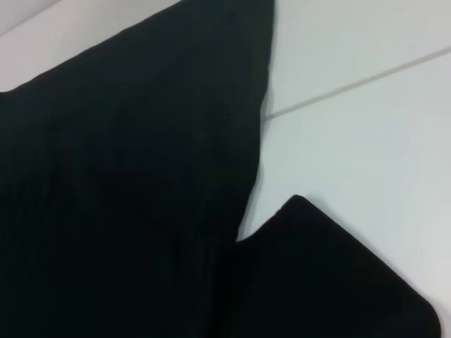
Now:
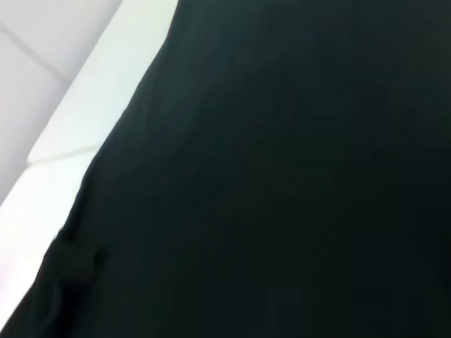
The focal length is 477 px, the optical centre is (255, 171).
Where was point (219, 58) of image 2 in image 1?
[10, 159]
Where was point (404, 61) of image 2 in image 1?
[150, 153]
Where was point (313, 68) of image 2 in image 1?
[85, 163]
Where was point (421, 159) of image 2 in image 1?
[149, 234]
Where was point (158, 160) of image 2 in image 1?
out of view
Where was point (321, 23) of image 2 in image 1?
[97, 124]
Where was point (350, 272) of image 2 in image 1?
out of view
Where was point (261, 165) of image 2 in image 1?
[29, 256]
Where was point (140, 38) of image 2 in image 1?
out of view
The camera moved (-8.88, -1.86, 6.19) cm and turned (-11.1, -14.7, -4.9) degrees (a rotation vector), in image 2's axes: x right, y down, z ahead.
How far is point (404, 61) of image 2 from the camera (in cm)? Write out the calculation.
Same point in image 1: (150, 153)
Lens distortion: small
Without the rotation = (150, 153) rotated by (11.1, 14.7, 4.9) degrees = (279, 56)
Disparity in x = 279 - 404 = -125 px
Pixels from centre = 279 - 255 = 24 px
Depth = (focal length * move right - pixels from centre * move ahead) / disparity = (477 * (-8.88) - 24 * 6.19) / (-125) = (-4235.76 - 148.56) / (-125) = -4384.32 / (-125) = 35.1 cm
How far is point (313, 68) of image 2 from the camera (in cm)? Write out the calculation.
Same point in image 1: (85, 163)
Lens distortion: small
Without the rotation = (85, 163) rotated by (11.1, 14.7, 4.9) degrees = (217, 63)
Disparity in x = 217 - 313 = -96 px
Pixels from centre = 217 - 255 = -38 px
Depth = (focal length * move right - pixels from centre * move ahead) / disparity = (477 * (-8.88) - (-38) * 6.19) / (-96) = (-4235.76 - (-235.22)) / (-96) = -4000.54 / (-96) = 41.7 cm
